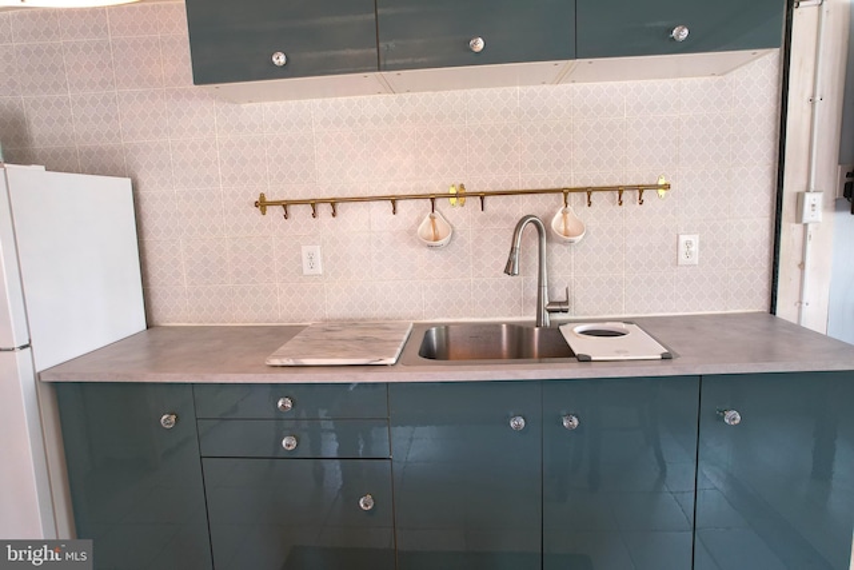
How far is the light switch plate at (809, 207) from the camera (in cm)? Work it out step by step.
Edge pixels: (809, 191), (809, 223)
True size: about 11.5 cm
Apparent size = 223 - 191 = 32 px
Focal length: about 480 px
Depth = focal length * true size / apparent size = 480 * 11.5 / 32 = 172.5 cm
